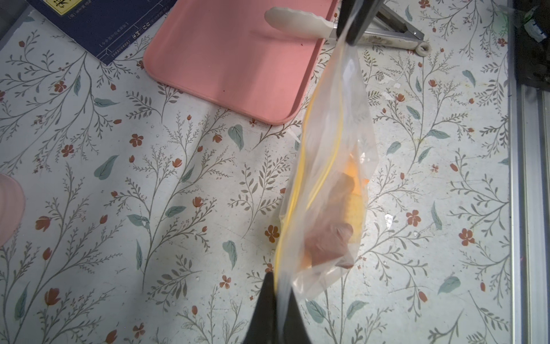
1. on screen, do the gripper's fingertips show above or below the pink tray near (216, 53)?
below
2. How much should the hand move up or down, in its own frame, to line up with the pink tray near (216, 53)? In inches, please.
4.2in up
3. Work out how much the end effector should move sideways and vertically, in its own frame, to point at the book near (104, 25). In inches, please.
9.4in left; 5.4in up
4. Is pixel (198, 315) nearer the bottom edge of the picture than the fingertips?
yes
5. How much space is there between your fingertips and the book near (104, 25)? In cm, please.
about 38.3cm
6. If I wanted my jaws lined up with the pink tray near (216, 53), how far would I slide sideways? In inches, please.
3.3in left
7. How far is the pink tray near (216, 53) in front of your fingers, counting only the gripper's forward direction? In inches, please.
about 9.9in
